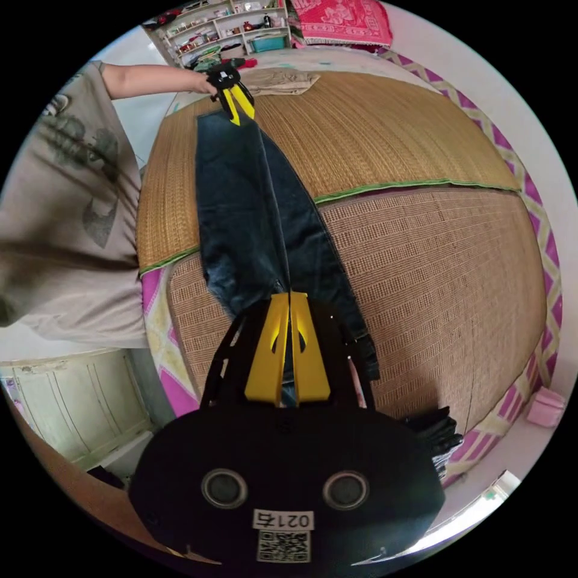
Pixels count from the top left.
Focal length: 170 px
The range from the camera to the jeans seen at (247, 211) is 365 mm.
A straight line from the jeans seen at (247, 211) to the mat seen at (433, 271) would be 484 mm long.
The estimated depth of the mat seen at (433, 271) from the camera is 341 mm.
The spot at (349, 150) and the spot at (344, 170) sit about 87 mm from each other.
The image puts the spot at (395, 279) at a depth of 347 mm.
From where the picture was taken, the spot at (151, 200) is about 412 mm away.
